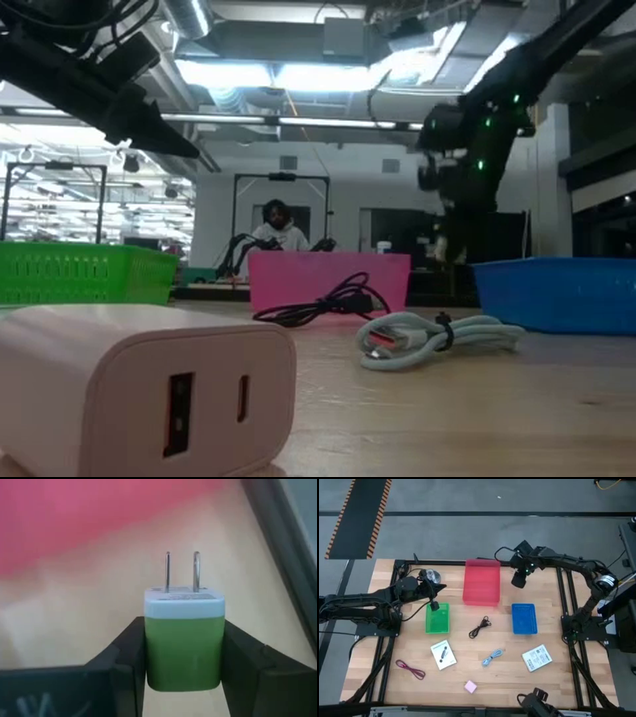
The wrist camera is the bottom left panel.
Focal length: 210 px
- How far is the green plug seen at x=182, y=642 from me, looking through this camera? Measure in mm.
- I'd say 85 millimeters.
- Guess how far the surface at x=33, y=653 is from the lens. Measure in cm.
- Looks like 19.3 centimeters.
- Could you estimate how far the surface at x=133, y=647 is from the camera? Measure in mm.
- The depth is 73 millimeters.
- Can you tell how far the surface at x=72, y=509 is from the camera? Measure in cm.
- 19.3 centimeters, roughly.
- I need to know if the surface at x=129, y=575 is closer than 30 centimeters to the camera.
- Yes
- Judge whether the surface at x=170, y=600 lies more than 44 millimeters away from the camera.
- Yes
